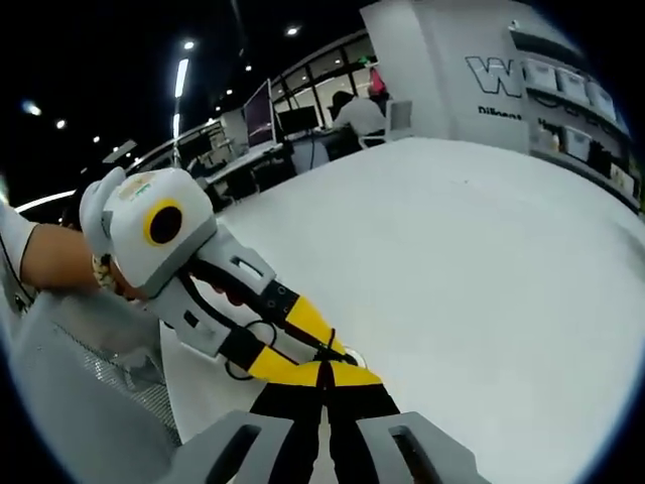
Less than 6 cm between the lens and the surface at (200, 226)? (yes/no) No.
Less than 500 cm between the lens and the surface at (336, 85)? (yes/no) Yes.
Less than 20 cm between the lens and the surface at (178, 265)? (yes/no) Yes.
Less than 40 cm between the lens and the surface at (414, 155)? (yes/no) No.
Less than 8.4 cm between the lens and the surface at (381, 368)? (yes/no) No.
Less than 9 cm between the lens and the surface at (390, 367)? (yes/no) No.
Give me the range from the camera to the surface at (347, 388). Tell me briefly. The z-distance from the camera to the surface at (347, 388) is 7.5 cm.
